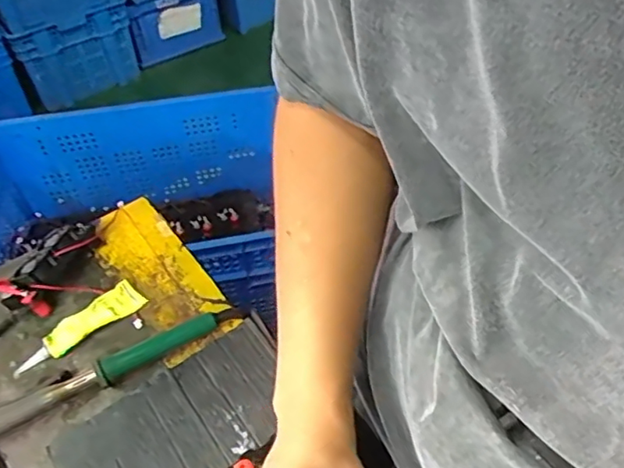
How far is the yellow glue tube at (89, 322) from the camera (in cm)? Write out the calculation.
Endpoints: (13, 375), (137, 291)
Physical size ≈ 16.0 cm
Size in the image = √((137 − 13)² + (375 − 291)²) = 150 px
Focal length ≈ 590 px
Distance = focal length × physical size / size in the image = 590 × 16.0 / 150 = 62.9 cm
